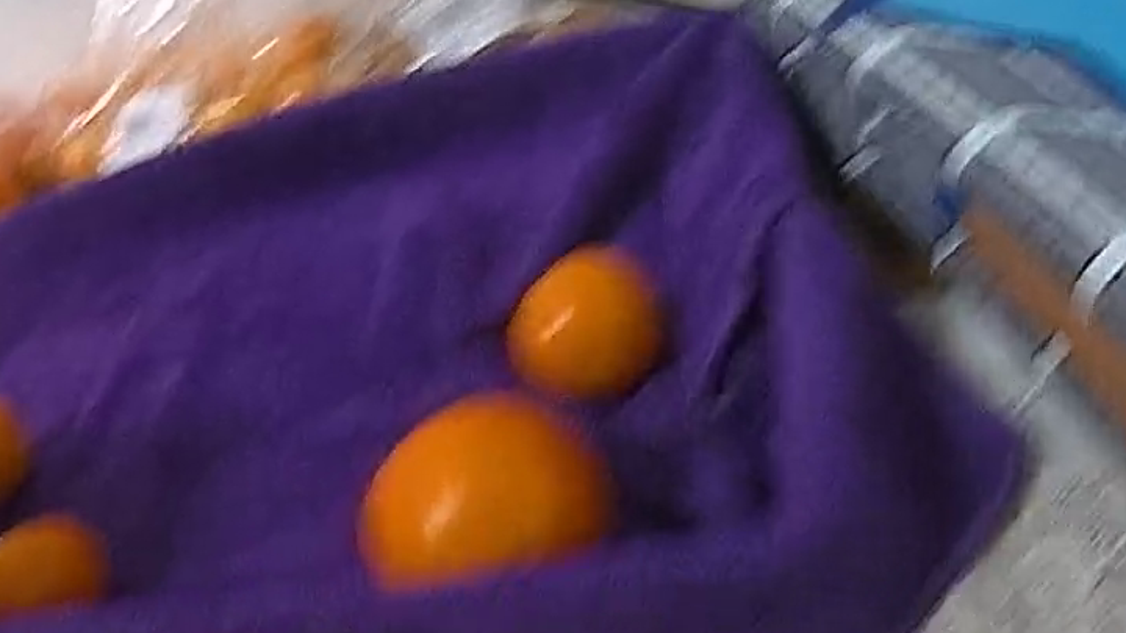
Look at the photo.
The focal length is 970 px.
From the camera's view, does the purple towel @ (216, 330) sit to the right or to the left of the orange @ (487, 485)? left
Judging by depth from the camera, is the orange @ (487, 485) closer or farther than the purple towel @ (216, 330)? closer
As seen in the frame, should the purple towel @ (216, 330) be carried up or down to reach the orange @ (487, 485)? down
